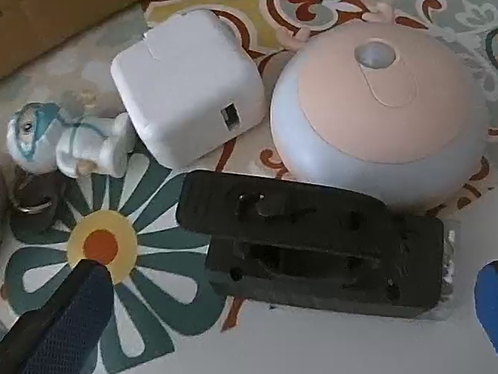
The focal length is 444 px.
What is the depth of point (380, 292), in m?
0.109
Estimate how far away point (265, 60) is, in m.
0.179
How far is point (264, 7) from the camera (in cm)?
19.6
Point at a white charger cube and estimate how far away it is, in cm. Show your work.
Position in the image: (187, 88)
Endpoints: (133, 123), (244, 50)
Span in pixels = √((244 - 133)² + (123 - 50)²) = 133 px
Actual span ≈ 4.3 cm
Depth = focal length × actual span / span in pixels = 444 × 4.3 / 133 = 14.4 cm
